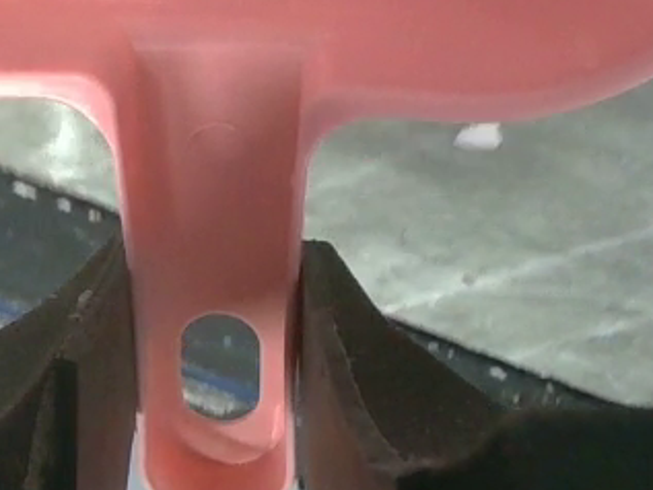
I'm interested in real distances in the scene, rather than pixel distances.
Work out how far point (231, 233) is from point (557, 388). 170 mm
Give me the range from the camera to point (217, 219). 126 mm
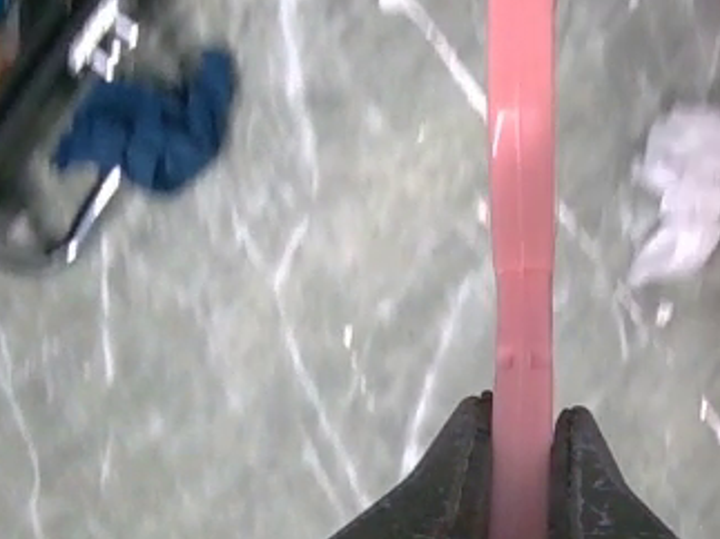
Work out how far point (366, 192) is from point (21, 390). 172 mm
Give me the range from the camera to point (640, 277). 368 mm
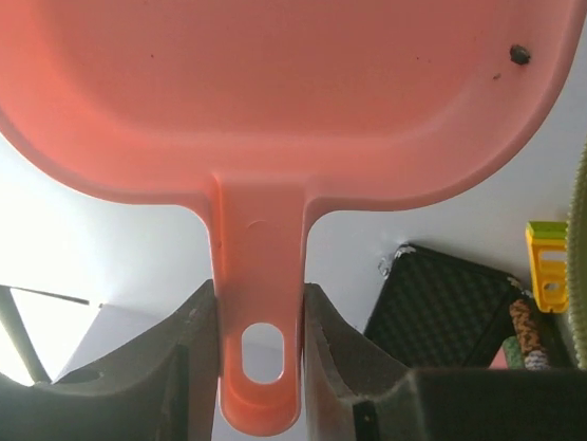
Work out how far point (116, 227) is from point (177, 269). 156 mm
Give me the range from the camera to point (551, 40). 104 mm
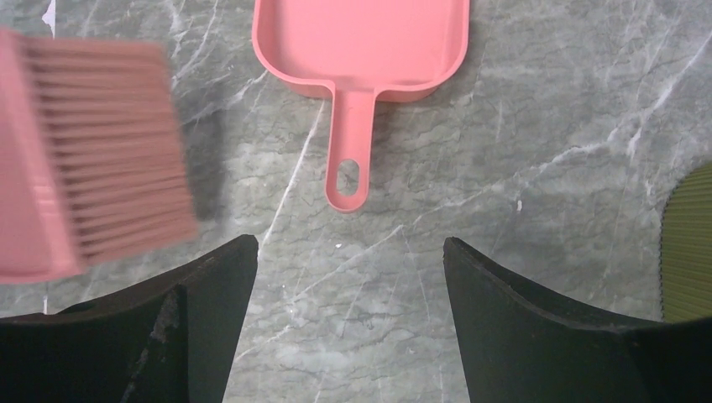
Work out how far point (231, 70) is from point (310, 64). 58 mm
Give me the range from the camera to point (644, 207). 253 mm
